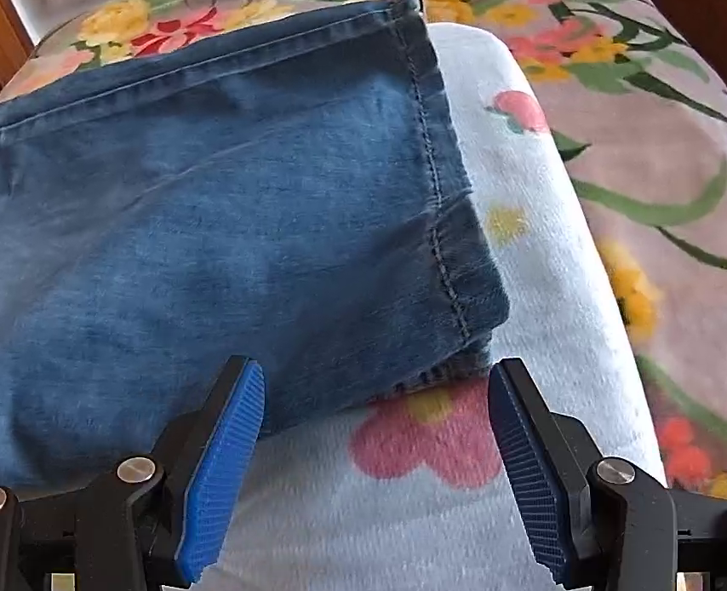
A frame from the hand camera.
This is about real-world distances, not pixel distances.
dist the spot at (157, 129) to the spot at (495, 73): 17.6 cm
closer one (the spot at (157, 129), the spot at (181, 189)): the spot at (181, 189)
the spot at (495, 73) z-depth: 24.6 cm
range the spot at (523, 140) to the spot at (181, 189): 14.7 cm
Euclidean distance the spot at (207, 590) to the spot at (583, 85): 70.6 cm
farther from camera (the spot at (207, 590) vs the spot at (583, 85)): the spot at (583, 85)
